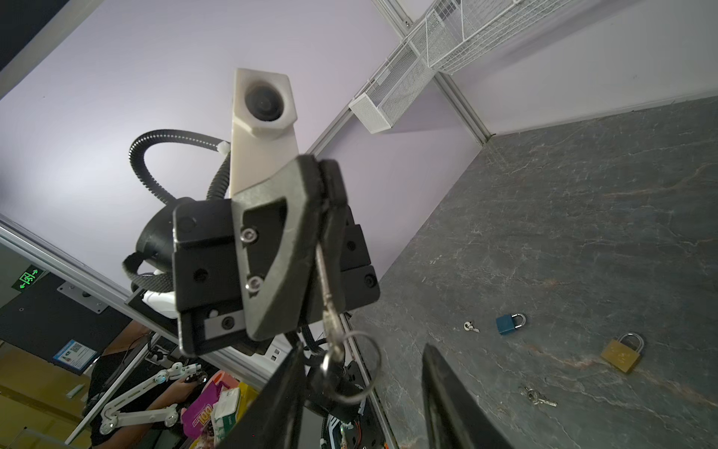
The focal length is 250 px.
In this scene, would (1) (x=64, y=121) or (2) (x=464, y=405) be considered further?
(1) (x=64, y=121)

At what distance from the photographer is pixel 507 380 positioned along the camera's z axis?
35.2 centimetres

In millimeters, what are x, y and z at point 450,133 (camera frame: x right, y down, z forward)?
(291, -257, 838)

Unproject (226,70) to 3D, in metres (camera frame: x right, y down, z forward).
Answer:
(-0.352, -0.350, 0.648)

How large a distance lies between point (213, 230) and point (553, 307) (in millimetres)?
442

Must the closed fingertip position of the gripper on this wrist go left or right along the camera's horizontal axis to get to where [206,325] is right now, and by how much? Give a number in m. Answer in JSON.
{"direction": "left", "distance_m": 0.074}

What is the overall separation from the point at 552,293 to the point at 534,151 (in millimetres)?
373

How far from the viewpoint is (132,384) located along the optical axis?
0.969m

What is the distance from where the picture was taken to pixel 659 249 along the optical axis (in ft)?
1.039

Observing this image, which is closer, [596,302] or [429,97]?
[596,302]

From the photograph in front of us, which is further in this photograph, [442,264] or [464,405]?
[442,264]

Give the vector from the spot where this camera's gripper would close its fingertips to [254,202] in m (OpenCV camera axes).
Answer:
(-0.047, -0.056, 0.016)

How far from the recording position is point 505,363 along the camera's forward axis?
1.201ft

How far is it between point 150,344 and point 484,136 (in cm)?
126.0

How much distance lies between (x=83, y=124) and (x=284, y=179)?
2.688 feet

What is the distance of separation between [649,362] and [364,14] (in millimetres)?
879

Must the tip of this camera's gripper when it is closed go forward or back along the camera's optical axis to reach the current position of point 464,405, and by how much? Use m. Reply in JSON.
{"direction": "back", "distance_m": 0.030}

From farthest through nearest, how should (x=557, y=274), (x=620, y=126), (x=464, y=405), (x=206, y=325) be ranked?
1. (x=620, y=126)
2. (x=557, y=274)
3. (x=206, y=325)
4. (x=464, y=405)

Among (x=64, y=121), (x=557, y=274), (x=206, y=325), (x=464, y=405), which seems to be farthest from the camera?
(x=64, y=121)

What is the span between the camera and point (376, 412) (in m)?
0.478

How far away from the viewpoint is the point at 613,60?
1.540ft

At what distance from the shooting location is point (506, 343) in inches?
15.03

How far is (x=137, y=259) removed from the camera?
191 mm

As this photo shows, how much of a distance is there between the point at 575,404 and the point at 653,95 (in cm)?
52.5

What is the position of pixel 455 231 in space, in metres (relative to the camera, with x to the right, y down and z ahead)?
(0.237, 0.037, 0.643)

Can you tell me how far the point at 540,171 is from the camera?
1.819ft

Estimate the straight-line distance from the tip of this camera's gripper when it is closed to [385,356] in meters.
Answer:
0.518
